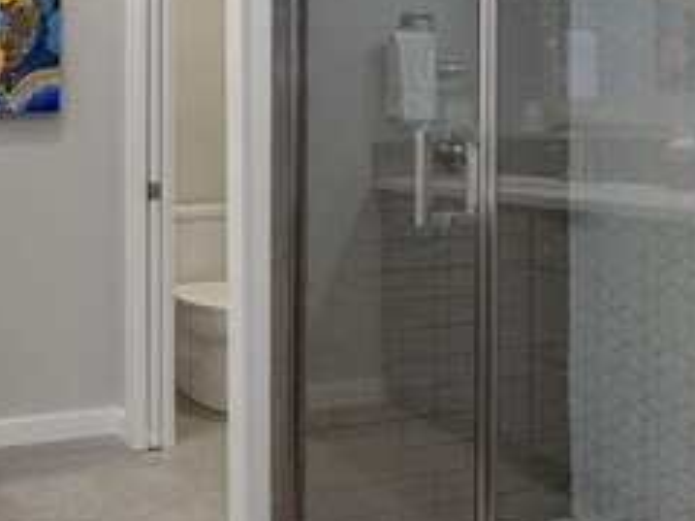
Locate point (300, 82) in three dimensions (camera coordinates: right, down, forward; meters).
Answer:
(-0.12, -0.44, 2.17)

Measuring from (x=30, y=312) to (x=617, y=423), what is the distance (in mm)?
1840

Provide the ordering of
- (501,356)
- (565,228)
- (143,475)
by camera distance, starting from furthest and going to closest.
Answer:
(143,475), (565,228), (501,356)

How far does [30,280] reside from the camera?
300 cm

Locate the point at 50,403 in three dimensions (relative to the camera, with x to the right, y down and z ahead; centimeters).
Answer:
(-106, 52, 309)

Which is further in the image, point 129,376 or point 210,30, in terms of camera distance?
point 210,30

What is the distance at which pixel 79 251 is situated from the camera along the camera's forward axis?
10.1 feet

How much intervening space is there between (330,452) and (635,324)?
2.80 feet

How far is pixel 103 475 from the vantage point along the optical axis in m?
2.85

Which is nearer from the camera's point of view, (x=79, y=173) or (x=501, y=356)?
(x=501, y=356)

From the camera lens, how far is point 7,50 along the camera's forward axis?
2778 mm

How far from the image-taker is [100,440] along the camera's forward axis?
3142 millimetres

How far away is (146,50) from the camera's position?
9.29 ft

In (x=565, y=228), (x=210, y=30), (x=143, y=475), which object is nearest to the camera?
(x=565, y=228)

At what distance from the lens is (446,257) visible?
2.00 m

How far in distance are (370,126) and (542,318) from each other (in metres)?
0.60

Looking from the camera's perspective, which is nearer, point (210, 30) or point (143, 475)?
point (143, 475)

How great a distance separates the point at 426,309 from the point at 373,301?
0.50ft

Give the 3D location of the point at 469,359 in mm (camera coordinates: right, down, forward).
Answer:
(229, 193, 1970)

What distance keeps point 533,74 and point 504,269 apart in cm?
45

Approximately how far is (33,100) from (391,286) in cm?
147

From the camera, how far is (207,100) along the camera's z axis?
3909 mm

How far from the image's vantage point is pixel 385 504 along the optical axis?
2.21 metres
